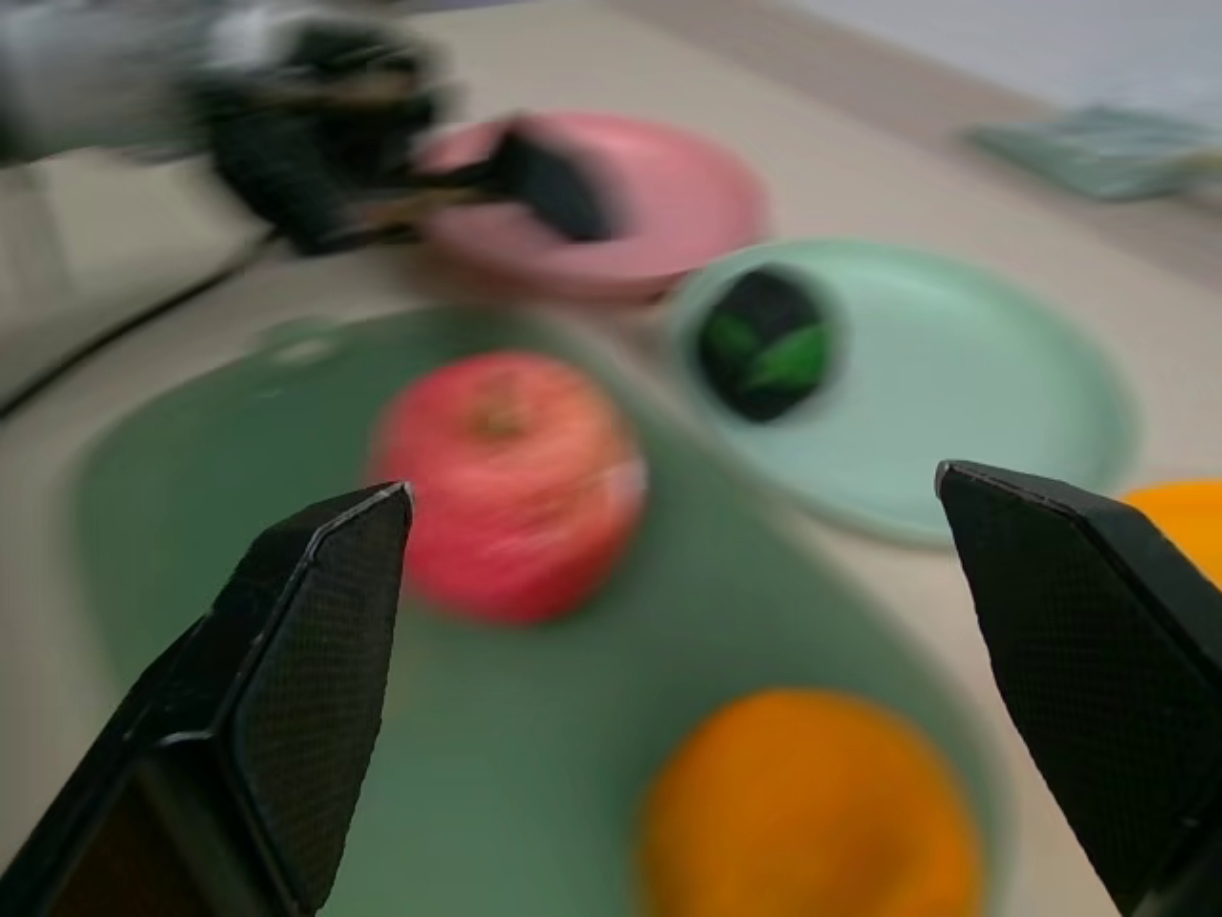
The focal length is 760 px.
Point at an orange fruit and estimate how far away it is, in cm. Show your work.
Position in the image: (814, 822)
Edge pixels: (646, 803), (963, 803)
Size in pixels = 963 - 646 = 317 px
Real size ~ 6.9 cm
Depth = focal length * real size / size in pixels = 760 * 6.9 / 317 = 16.5 cm
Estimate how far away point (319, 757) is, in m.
0.07
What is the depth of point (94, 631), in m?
0.23
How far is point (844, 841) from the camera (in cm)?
15.0
